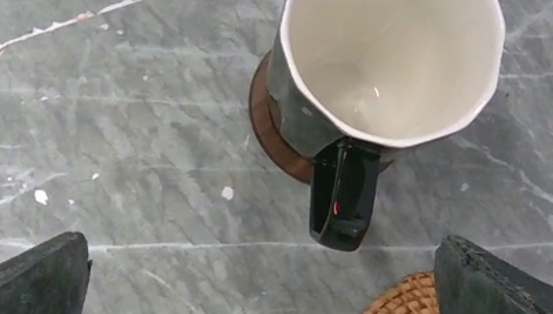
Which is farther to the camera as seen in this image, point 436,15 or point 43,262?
point 436,15

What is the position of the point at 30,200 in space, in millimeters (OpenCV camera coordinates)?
(-125, 22, 304)

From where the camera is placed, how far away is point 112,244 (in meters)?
0.304

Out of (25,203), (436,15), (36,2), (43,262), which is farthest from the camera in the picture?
(36,2)

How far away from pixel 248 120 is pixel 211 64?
0.122ft

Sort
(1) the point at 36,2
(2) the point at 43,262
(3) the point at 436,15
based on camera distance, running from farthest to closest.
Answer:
(1) the point at 36,2 > (3) the point at 436,15 > (2) the point at 43,262

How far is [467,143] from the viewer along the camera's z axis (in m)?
0.335

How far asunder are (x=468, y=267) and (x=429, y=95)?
0.154 meters

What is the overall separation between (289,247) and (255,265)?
0.067 ft

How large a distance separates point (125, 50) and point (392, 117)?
0.481ft

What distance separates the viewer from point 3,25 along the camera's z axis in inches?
12.58

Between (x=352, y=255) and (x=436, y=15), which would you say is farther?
(x=352, y=255)

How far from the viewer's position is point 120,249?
304 mm

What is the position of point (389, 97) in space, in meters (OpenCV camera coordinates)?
(0.058, -0.030, 0.305)

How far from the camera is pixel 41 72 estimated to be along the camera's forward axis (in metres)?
0.317

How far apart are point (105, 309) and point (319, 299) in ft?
0.359

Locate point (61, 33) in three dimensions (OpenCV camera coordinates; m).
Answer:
(-0.115, -0.066, 0.322)

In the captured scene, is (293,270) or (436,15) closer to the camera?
(436,15)

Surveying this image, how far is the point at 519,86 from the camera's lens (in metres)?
0.345

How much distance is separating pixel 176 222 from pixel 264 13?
0.126 metres

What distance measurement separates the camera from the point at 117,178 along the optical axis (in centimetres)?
31.1

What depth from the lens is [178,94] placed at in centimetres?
32.2

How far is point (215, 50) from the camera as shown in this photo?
32.9cm
